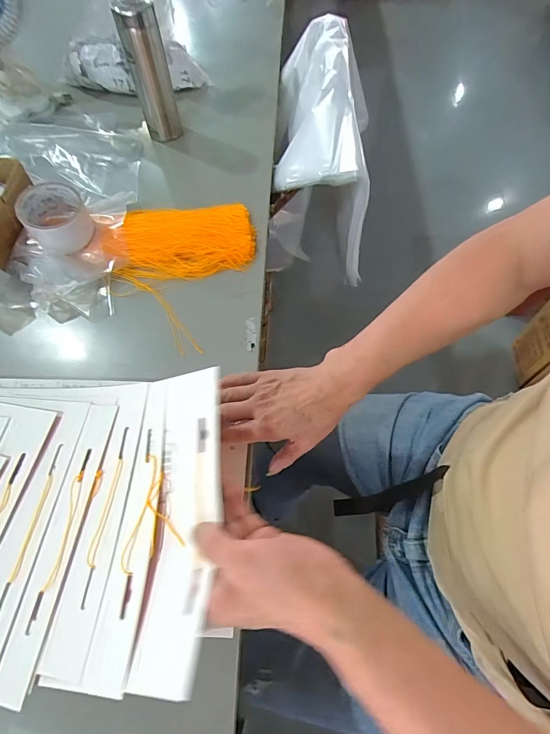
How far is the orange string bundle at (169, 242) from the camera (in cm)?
55.6
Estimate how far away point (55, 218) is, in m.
0.499
